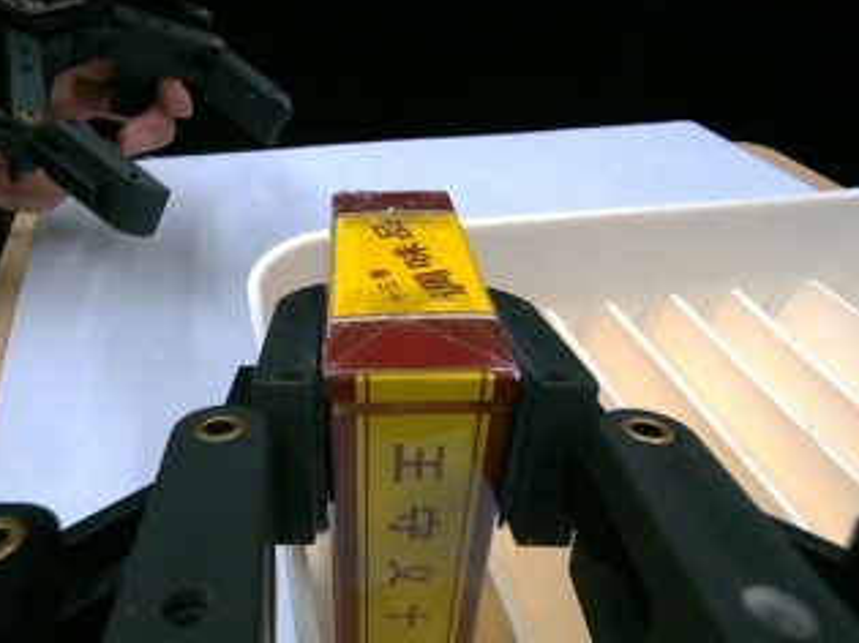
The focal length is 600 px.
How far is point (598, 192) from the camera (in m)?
0.380
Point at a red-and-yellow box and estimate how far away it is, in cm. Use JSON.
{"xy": [418, 366], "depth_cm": 7.6}
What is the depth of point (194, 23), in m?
0.261
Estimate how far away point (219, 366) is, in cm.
24.9
